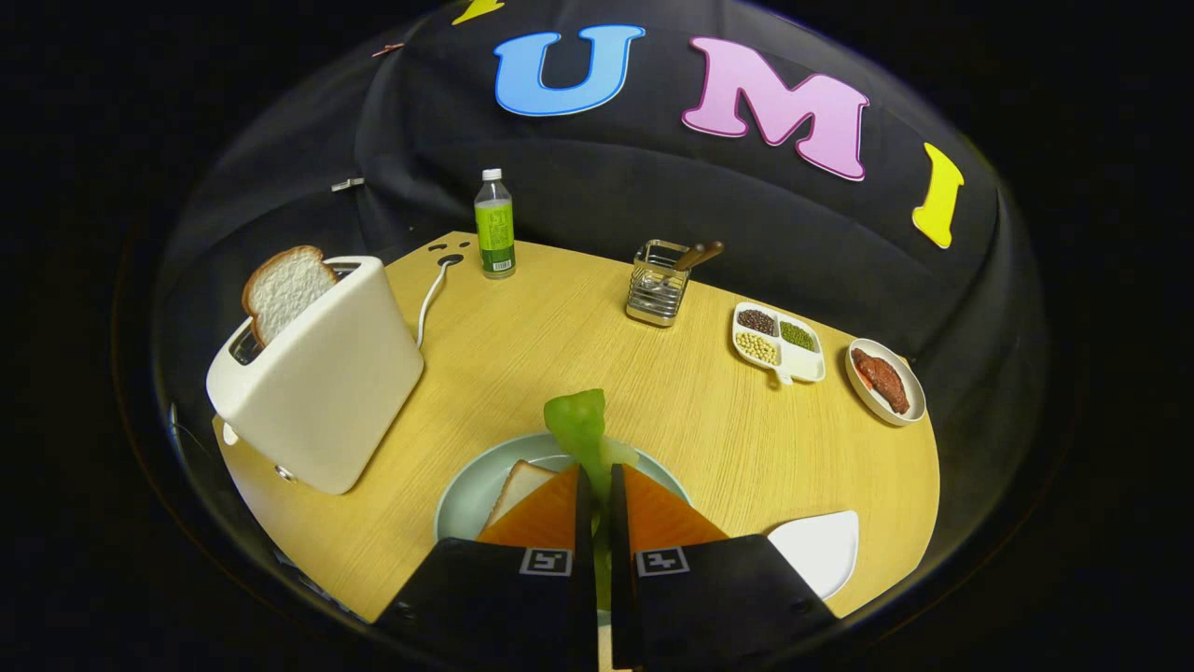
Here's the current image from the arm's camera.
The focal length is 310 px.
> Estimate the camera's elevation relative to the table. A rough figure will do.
10 inches
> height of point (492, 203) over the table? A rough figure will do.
6 inches
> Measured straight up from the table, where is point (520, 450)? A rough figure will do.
1 inch
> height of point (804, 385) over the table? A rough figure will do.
0 inches
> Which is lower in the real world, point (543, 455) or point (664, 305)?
Point (543, 455)
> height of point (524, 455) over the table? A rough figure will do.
1 inch
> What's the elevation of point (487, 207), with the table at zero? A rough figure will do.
6 inches
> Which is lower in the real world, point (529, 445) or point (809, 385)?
Point (809, 385)
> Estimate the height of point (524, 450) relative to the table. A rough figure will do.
1 inch
